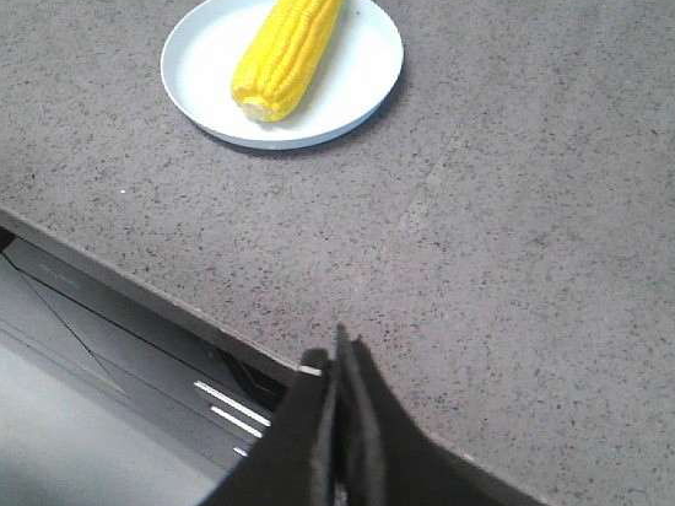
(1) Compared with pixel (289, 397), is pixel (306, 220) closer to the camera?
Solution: No
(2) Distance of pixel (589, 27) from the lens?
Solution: Roughly 497 millimetres
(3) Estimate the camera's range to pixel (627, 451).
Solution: Roughly 317 millimetres
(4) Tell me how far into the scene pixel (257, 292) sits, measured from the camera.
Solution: Roughly 368 millimetres
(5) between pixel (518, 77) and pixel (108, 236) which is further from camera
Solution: Pixel (518, 77)
